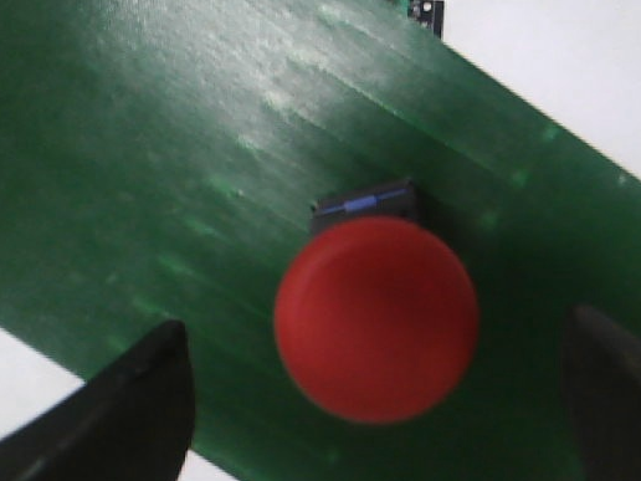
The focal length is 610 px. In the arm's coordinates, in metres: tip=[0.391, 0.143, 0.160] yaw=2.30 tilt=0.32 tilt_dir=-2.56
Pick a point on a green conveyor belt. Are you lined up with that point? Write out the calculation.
Green conveyor belt: pixel (188, 78)
Going straight down, the gripper lands at: (385, 362)
Error right in the picture ~ -0.052 m
Error up in the picture ~ 0.064 m
Picture right, in the arm's axes = (cos(yaw), sin(yaw)) = (cos(2.30), sin(2.30)) = (-0.666, 0.746)
Picture up, in the arm's axes = (-sin(yaw), cos(yaw)) = (-0.746, -0.666)
Move = error right * picture right + error up * picture up = -0.052 * (-0.666, 0.746) + 0.064 * (-0.746, -0.666) = (-0.013, -0.081) m
Goal = tip + move = (0.391, 0.143) + (-0.013, -0.081) = (0.378, 0.062) m
Length of the move = sqrt((-0.013)**2 + (-0.081)**2) = 0.082 m
Lined up (within 0.02 m)? 0.082 >= 0.02, so no
